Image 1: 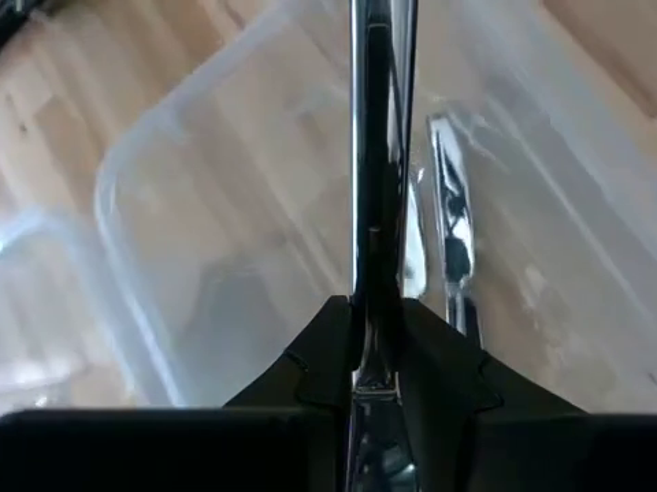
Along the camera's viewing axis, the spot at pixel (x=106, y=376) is 15.3 inches out.
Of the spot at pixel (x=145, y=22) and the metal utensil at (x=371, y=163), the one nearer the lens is the metal utensil at (x=371, y=163).
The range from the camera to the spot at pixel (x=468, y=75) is 12.1 inches.
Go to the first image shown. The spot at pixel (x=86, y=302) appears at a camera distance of 15.8 inches.
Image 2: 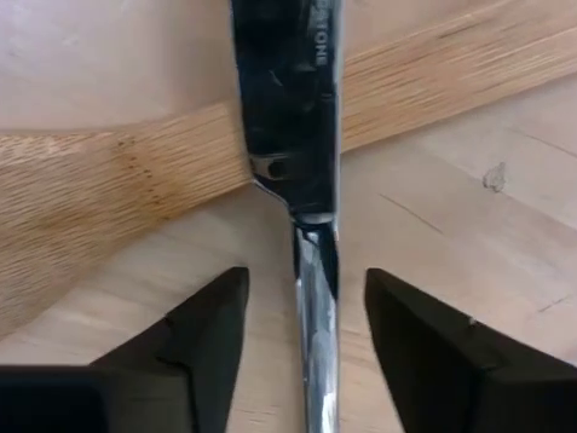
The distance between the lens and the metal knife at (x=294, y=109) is 3.3 inches.
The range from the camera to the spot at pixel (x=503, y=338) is 2.7 inches.
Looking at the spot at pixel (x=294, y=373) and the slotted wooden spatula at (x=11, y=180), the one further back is the spot at pixel (x=294, y=373).
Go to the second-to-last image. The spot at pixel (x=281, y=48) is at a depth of 14.0 inches.
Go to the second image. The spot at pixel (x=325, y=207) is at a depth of 3.7 inches.
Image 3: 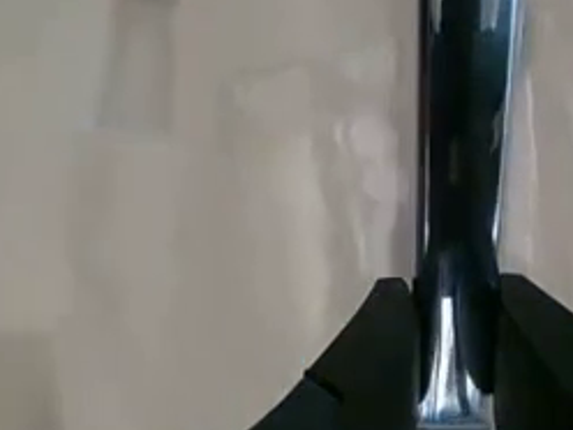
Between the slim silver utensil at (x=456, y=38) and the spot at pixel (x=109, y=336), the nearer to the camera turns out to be the slim silver utensil at (x=456, y=38).
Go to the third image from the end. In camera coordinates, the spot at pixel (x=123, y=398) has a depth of 14.9 inches.
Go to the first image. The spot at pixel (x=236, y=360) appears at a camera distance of 13.7 inches.
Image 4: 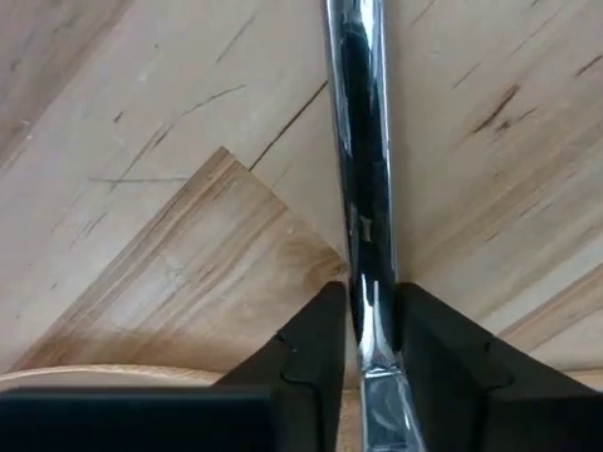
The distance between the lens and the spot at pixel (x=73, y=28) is 3.5 inches.
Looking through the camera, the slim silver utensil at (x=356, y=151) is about 3.5 inches away.
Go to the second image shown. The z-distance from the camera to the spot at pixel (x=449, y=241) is 4.0 inches.
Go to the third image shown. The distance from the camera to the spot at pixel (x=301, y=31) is 10.9 inches.
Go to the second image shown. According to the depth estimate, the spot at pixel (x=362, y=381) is 4.9 inches from the camera.
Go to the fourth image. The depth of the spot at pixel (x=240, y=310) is 4.5 inches.
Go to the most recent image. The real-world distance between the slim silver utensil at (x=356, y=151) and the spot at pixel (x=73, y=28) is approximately 2.6 inches.
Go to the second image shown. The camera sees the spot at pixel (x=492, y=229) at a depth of 4.1 inches.
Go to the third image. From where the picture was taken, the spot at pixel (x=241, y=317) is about 10.6 inches away.
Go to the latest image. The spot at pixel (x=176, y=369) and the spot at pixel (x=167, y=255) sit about 1.5 inches from each other.
